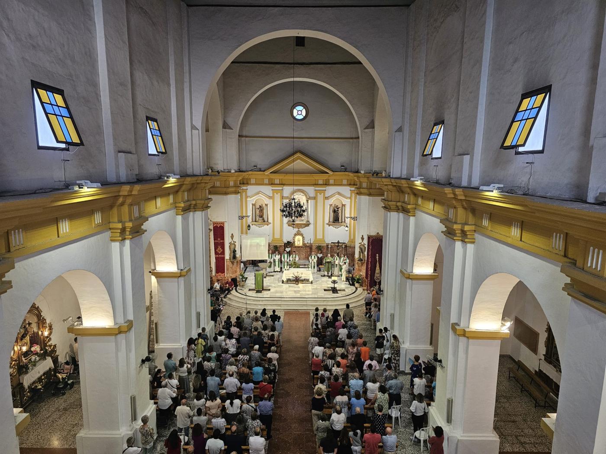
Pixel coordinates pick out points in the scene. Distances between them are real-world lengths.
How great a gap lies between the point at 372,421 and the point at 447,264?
394 cm

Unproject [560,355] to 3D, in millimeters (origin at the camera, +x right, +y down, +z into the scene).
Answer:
(3530, 1758, 5742)

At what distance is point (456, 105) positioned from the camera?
10047mm

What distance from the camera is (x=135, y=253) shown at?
30.3 feet

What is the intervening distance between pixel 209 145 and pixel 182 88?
28.3ft

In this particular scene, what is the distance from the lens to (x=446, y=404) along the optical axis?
9.35 metres

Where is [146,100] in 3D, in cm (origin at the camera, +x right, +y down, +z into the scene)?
(-406, -329, 1088)

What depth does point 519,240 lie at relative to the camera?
22.9ft

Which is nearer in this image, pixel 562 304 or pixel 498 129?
pixel 562 304

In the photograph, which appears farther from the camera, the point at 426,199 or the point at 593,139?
the point at 426,199

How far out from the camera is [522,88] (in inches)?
282

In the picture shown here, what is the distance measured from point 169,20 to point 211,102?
9.00m

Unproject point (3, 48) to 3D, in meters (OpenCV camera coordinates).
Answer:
(-4.04, -2.41, 5.65)

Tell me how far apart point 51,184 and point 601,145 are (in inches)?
307

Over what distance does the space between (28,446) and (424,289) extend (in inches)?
450

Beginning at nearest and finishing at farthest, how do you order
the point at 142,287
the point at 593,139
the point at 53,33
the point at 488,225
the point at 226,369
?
1. the point at 593,139
2. the point at 53,33
3. the point at 488,225
4. the point at 142,287
5. the point at 226,369

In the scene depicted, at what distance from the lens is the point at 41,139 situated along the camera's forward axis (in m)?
6.46

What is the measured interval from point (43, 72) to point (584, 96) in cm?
790

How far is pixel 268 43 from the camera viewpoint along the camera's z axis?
2175 centimetres

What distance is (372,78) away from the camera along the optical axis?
22094 mm

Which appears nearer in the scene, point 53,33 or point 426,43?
point 53,33

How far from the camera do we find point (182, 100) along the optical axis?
1372 cm

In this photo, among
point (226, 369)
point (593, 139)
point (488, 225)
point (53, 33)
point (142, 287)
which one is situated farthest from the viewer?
point (226, 369)
